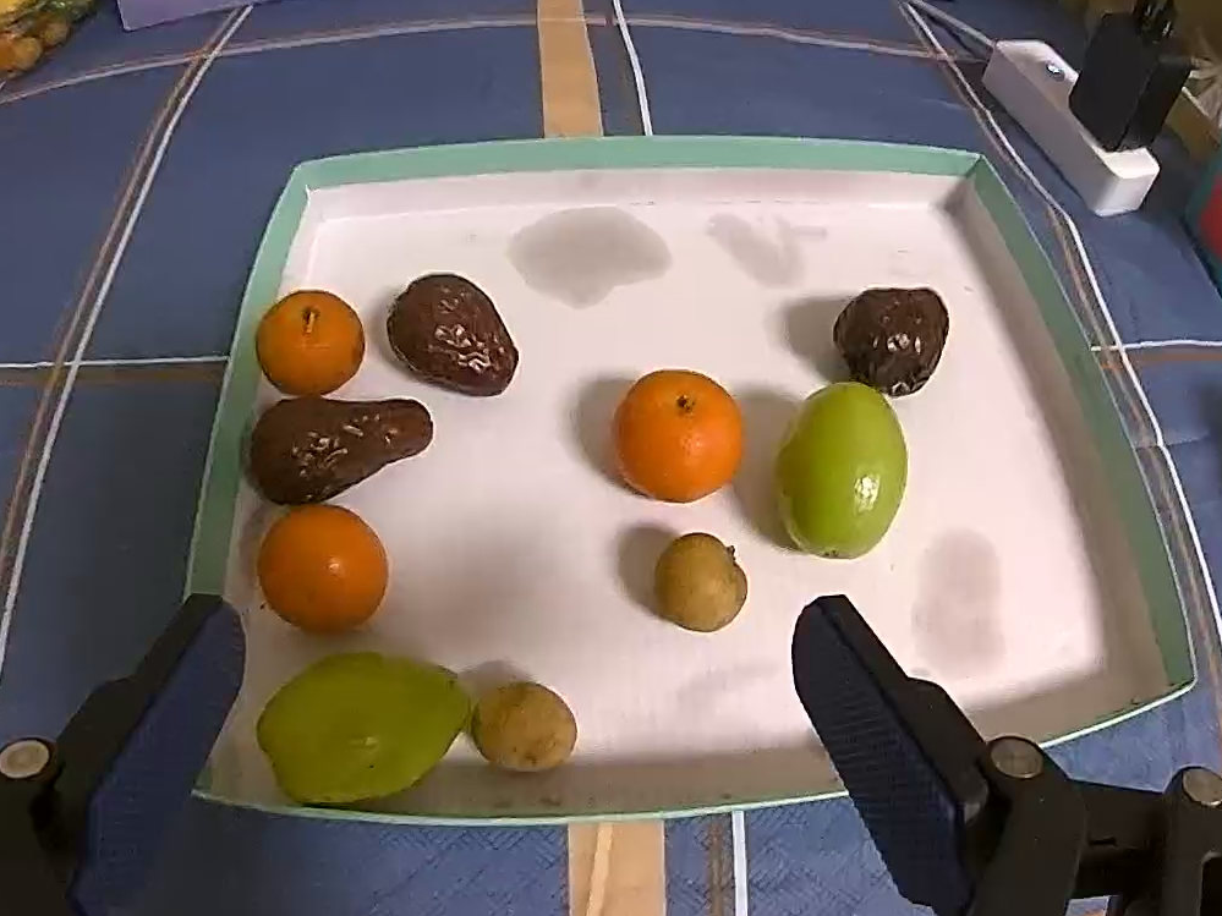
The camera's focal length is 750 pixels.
Teleop here, how wide is the orange at [675, 427] so I can set the jaws?
(A) 22 millimeters
(B) 36 millimeters
Answer:
(B)
How far does the green fruit at [845, 461] sit from the orange at [675, 427]?
(A) 48 millimeters
(B) 33 millimeters
Answer:
(A)
